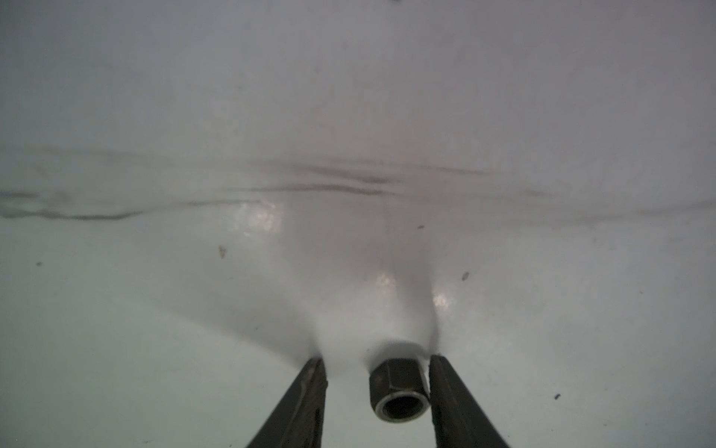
**Quick one: depth of the black nut at (399, 388)?**
88 millimetres

**farther from camera: the spot at (652, 146) or the spot at (560, 303)?**
the spot at (560, 303)

**What's the range from the camera to the spot at (289, 334)?**
83 millimetres

**Range to the spot at (410, 289)?**
78 millimetres

**What's the camera's distance to the spot at (501, 278)?**
79 millimetres

**Less than 60 millimetres between the lens and the spot at (69, 330)?**
no

**Camera distance of the spot at (503, 321)?**
89 millimetres

